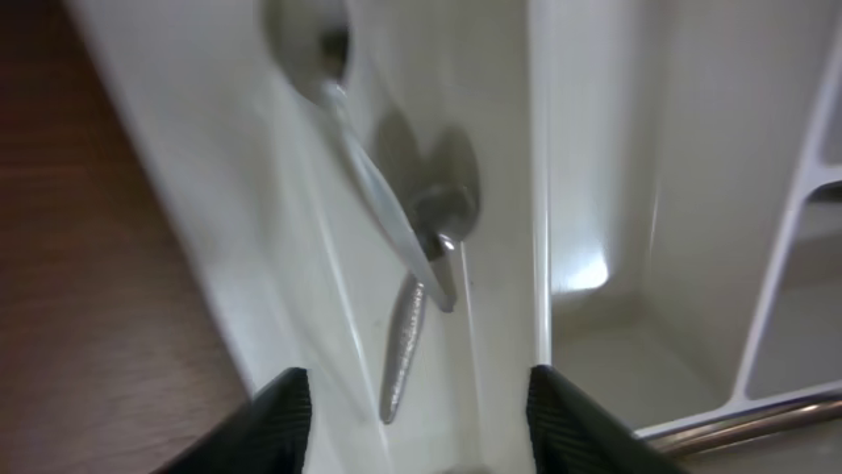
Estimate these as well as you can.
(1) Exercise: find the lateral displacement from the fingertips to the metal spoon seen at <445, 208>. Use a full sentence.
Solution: In the left-right direction, the metal spoon seen at <445, 208> is displaced from the claw by 0.9 cm to the right.
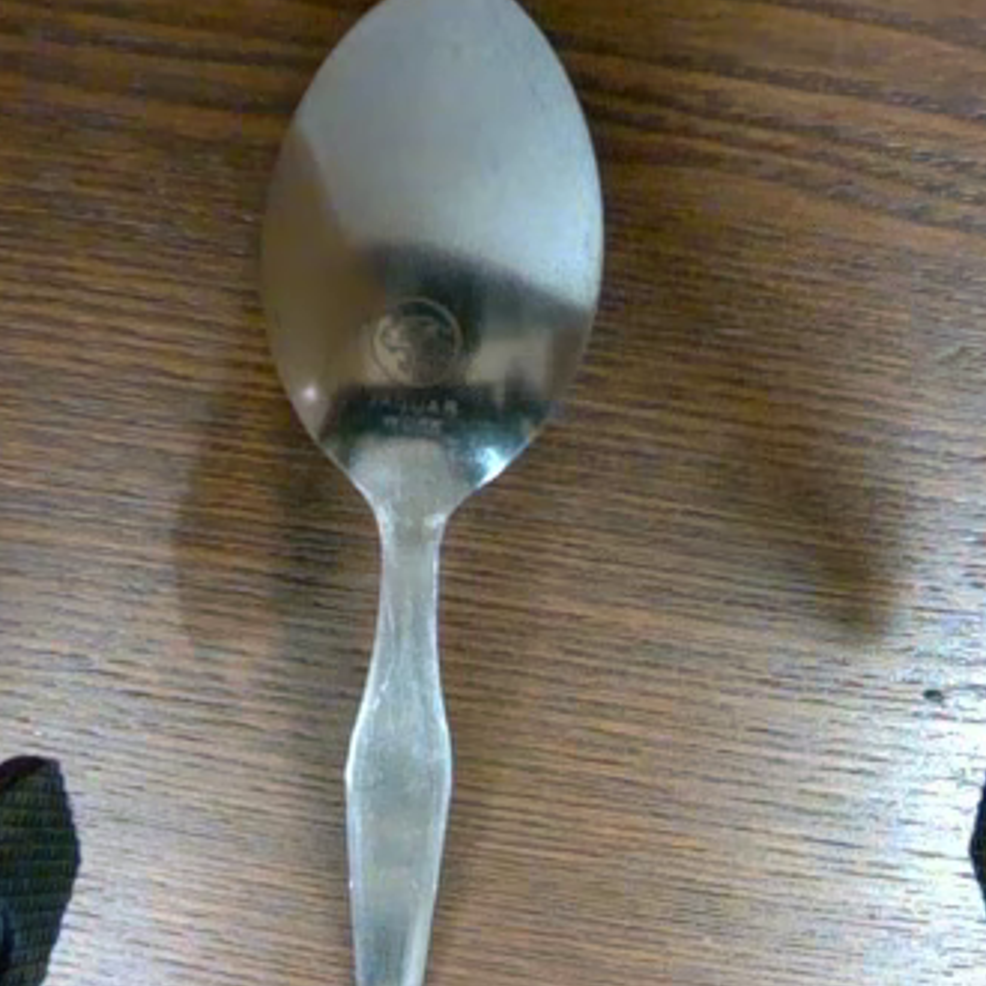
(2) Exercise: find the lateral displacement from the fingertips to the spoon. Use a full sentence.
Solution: In the left-right direction, the spoon is displaced from the claw by 0.7 cm to the left.
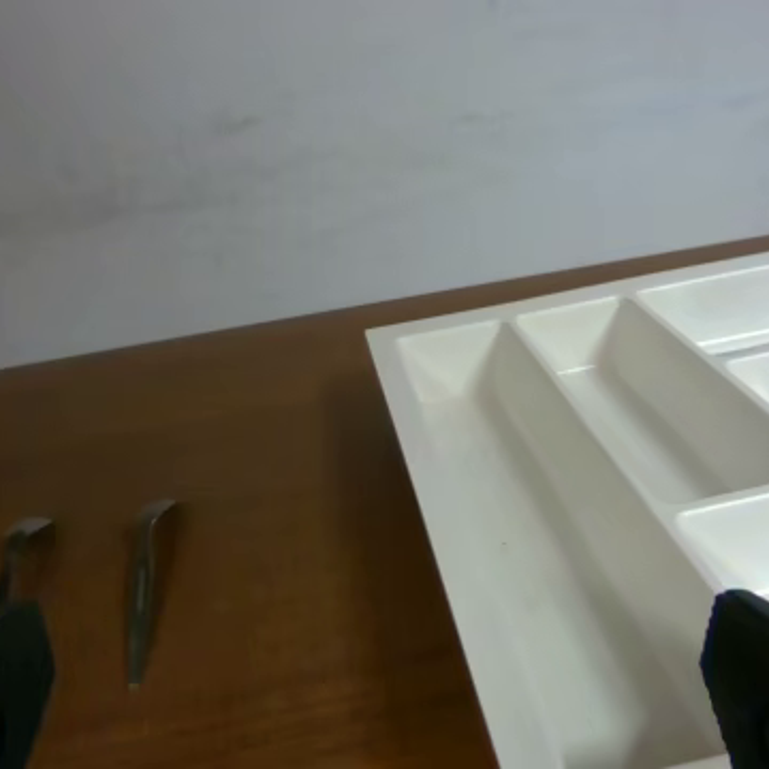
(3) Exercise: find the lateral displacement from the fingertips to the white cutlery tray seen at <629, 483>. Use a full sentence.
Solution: In the left-right direction, the white cutlery tray is displaced from the claw by 10.5 cm to the right.
